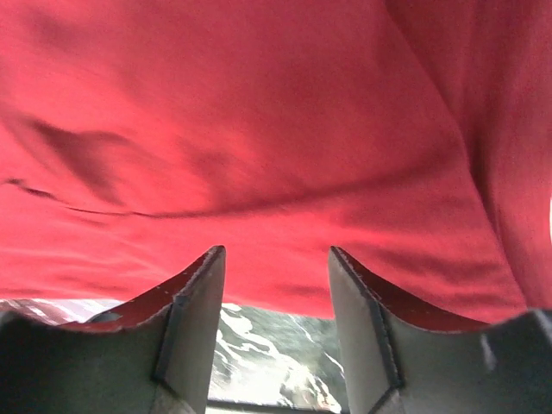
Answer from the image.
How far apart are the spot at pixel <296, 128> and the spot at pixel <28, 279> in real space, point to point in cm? The spot at pixel <296, 128> and the spot at pixel <28, 279> sit about 29.1cm from each other.
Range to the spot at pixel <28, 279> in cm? The spot at pixel <28, 279> sits 29.4cm from the camera.
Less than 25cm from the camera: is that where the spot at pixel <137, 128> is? yep
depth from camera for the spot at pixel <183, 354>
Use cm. Seen from the camera, the spot at pixel <183, 354> lies at a depth of 8.7cm.
